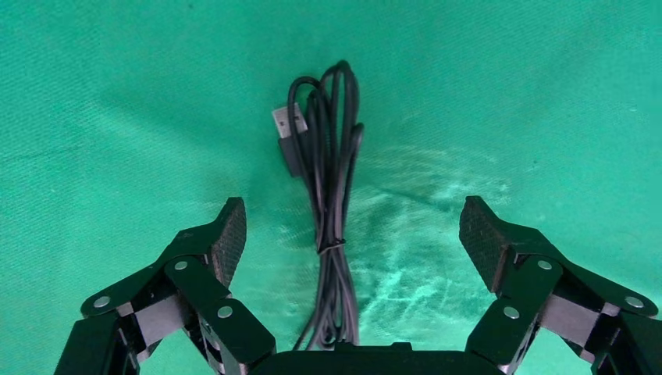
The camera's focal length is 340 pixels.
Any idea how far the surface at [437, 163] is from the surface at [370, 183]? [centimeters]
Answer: about 3.3 centimeters
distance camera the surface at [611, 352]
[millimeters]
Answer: about 84 millimeters
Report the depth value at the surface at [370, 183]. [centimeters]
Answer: about 16.0 centimeters
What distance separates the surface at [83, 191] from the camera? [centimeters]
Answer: about 14.8 centimeters
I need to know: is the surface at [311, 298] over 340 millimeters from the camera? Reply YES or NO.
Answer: NO
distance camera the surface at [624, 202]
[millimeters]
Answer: about 178 millimeters
